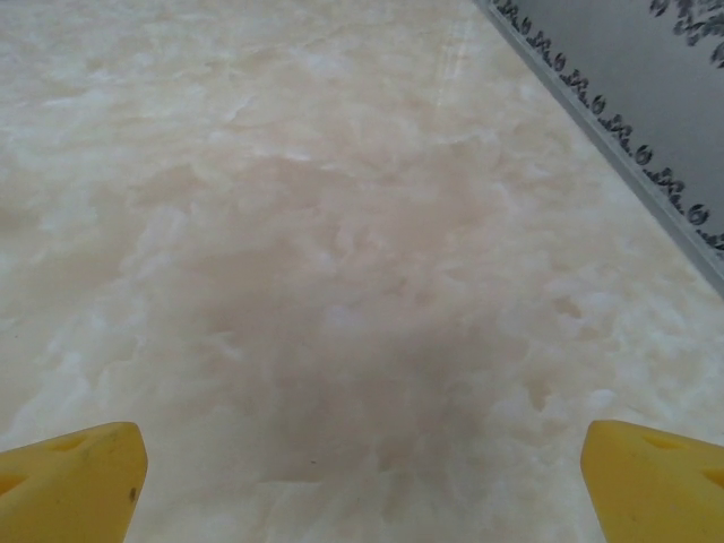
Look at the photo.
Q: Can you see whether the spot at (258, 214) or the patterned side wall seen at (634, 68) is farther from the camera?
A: The patterned side wall seen at (634, 68).
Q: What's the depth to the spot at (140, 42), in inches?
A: 12.3 inches.
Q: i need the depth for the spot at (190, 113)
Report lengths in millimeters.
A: 273 millimeters.
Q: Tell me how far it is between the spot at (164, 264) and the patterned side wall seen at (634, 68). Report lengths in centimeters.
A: 34.6 centimeters.
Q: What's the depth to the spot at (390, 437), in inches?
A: 7.0 inches.
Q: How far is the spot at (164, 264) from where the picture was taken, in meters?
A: 0.214 meters.
